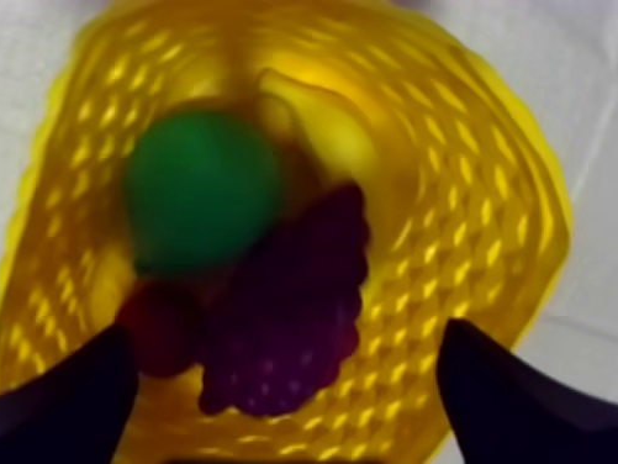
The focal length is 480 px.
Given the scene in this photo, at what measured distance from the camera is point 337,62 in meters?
0.19

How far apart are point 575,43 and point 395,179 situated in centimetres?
14.4

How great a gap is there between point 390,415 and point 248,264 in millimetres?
101

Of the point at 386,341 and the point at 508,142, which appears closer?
the point at 508,142

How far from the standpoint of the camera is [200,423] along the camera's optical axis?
0.23 m

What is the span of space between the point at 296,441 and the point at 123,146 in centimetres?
16.6

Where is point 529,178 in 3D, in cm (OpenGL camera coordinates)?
(8.1, 2.0, -16.3)

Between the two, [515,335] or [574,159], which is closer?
[515,335]

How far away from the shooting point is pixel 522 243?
0.592 ft

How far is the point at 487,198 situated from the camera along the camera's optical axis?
0.644 ft

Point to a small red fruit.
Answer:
[160,327]

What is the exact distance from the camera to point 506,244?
189mm

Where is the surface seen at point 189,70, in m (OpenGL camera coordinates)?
(-0.047, 0.063, -0.177)

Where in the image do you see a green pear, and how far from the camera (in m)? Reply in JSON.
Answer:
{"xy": [201, 185], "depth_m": 0.172}

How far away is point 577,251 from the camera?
286 mm

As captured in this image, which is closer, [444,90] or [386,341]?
[444,90]

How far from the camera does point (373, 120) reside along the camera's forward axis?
218 millimetres

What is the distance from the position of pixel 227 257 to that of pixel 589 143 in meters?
0.23

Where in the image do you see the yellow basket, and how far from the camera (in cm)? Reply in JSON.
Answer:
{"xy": [484, 174], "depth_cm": 19.1}

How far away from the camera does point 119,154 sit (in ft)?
0.56
